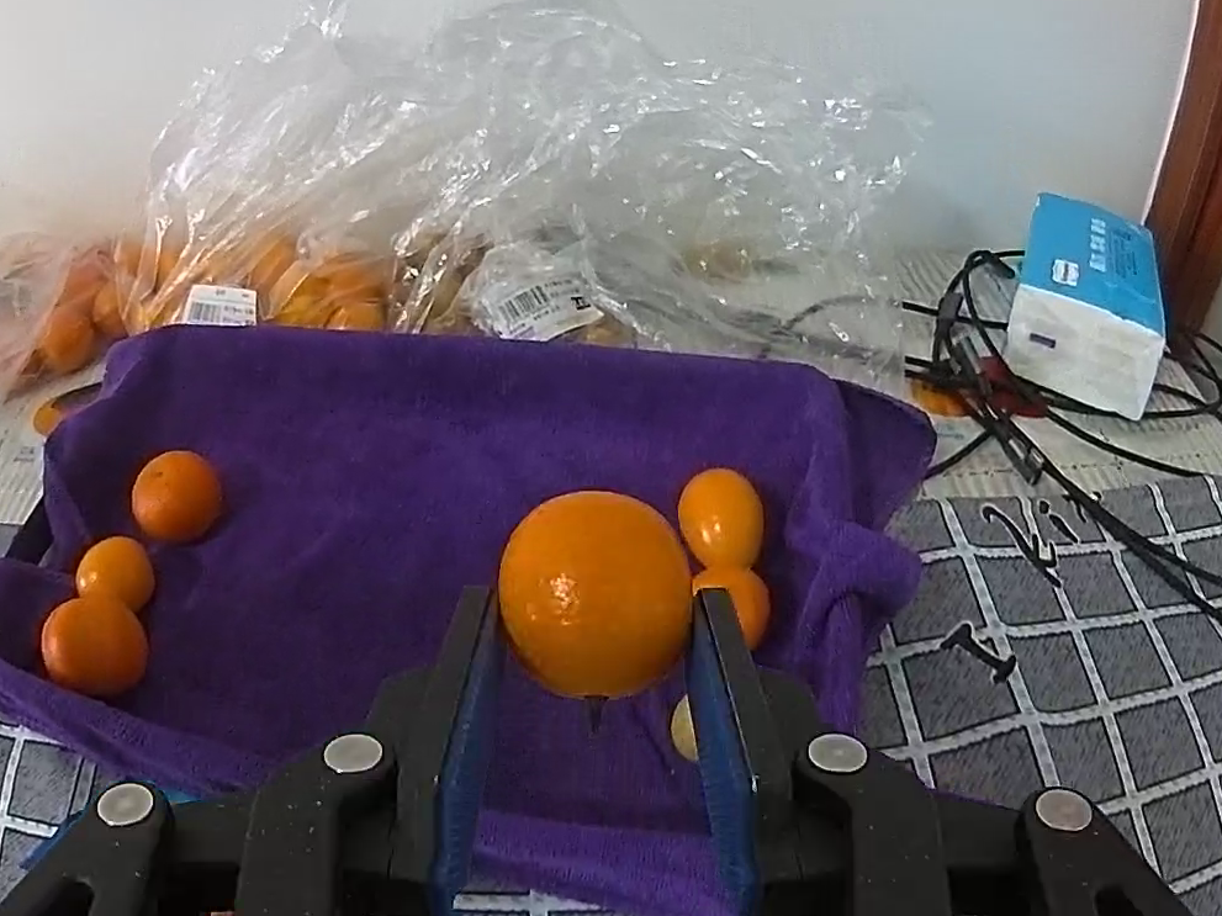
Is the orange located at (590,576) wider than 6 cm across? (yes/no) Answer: No
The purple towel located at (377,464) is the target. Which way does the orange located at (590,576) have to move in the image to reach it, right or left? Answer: Left
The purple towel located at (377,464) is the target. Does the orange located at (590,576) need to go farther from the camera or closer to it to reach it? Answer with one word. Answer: Farther
